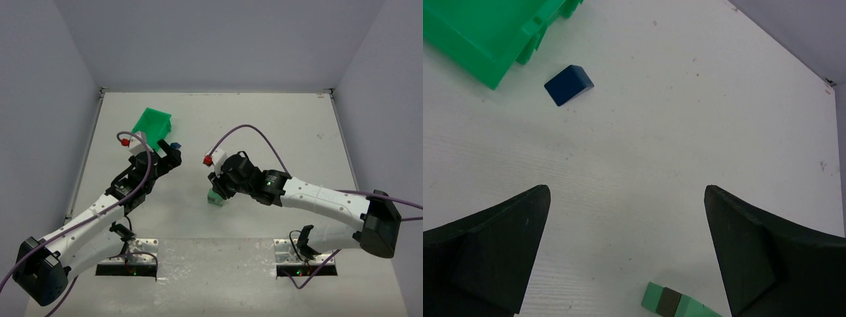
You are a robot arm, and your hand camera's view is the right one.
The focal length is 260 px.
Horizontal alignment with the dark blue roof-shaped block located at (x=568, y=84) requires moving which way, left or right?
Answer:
Left
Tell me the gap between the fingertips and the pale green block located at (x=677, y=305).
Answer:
7.4 in
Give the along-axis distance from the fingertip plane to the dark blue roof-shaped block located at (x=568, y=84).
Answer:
6.9 in
